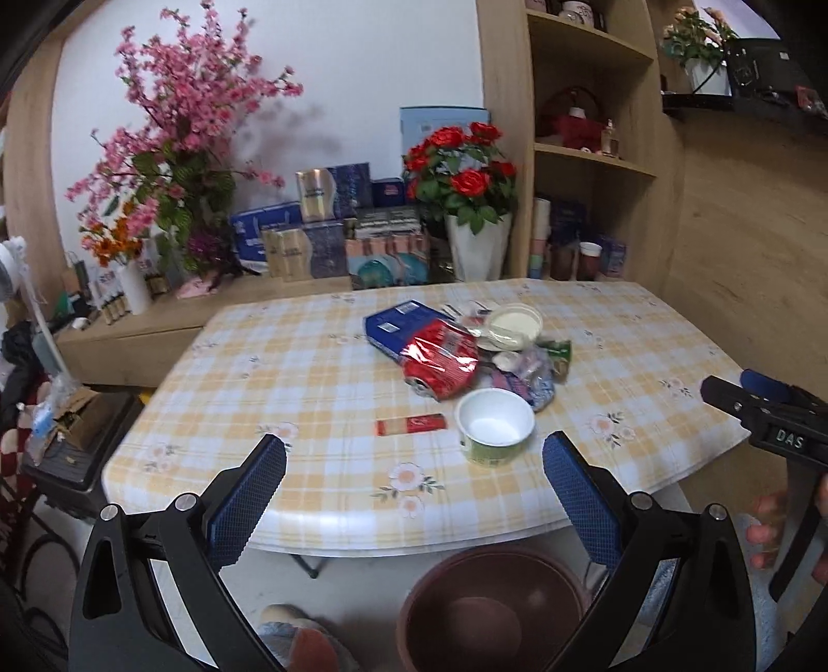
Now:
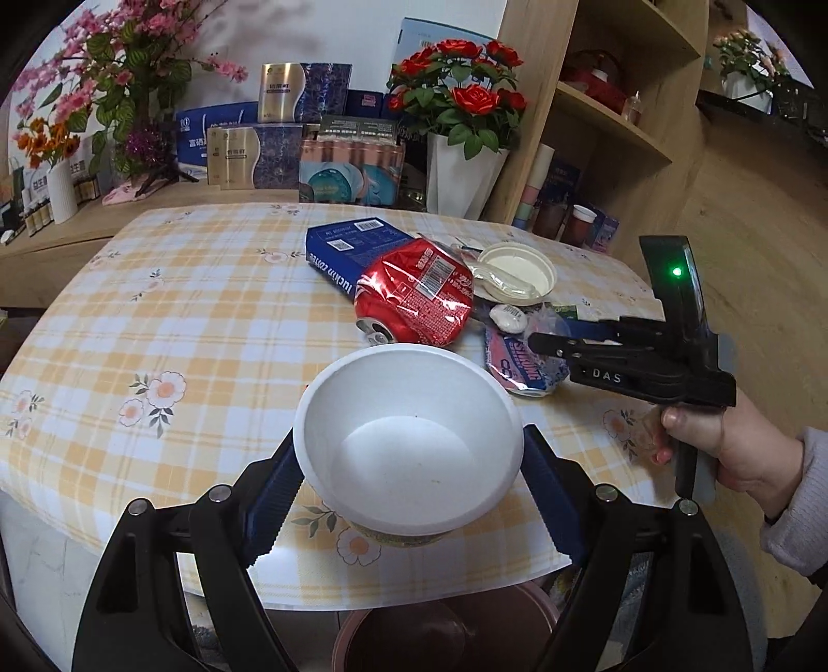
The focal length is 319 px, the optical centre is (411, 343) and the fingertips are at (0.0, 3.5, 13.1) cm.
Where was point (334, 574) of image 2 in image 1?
[395, 525]
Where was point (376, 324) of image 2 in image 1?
[417, 380]
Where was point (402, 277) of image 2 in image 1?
[430, 347]
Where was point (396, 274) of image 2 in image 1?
[425, 345]
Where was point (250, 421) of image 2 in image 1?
[343, 444]
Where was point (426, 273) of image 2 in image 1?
[444, 341]
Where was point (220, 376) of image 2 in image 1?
[320, 421]
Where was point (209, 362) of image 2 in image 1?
[311, 414]
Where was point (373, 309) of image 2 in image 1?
[414, 370]
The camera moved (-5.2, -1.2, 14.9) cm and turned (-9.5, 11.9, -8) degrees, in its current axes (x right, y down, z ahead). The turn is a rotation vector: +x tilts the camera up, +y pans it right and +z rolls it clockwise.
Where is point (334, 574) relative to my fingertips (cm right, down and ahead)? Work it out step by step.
Match in image 1: (395, 525)
Lens distortion: too large to triangulate
Depth by eye ≈ 15.0 cm
Right of the camera ≈ -4.6 cm
Down from the camera ≈ 13.8 cm
Offset = (right, down, depth) − fingertips = (-4.6, 13.8, 15.0) − (0.0, 3.5, 13.1) = (-4.6, 10.3, 1.9) cm
Is that point where the fingertips would close? no
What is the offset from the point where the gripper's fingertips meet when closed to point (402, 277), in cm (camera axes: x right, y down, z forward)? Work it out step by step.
Match in image 1: (430, 347)
Lens distortion: small
Corrected for the turn = (430, 347) rotated by (9.5, -11.9, 8) degrees = (366, 291)
Shift in x = 366 − 402 = -36 px
Pixels from centre = 366 − 411 = -45 px
Depth = (focal length × move right − pixels from centre × move ahead) / shift = (319 × (-5.2) − (-45) × 14.9) / (-36) = (-1658.8 − (-670.5)) / (-36) = -988.3 / (-36) = 27.5 cm
Right of the camera = (x − centre x) × depth / focal length = (402 − 411) × 27.5 / 319 = -0.8 cm
Down from the camera = (y − centre y) × depth / focal length = (277 − 343) × 27.5 / 319 = -5.7 cm
Offset = (right, down, depth) − fingertips = (-0.8, -5.7, 27.5) − (0.0, 3.5, 13.1) = (-0.8, -9.2, 14.4) cm
Is that point where the fingertips would close? no
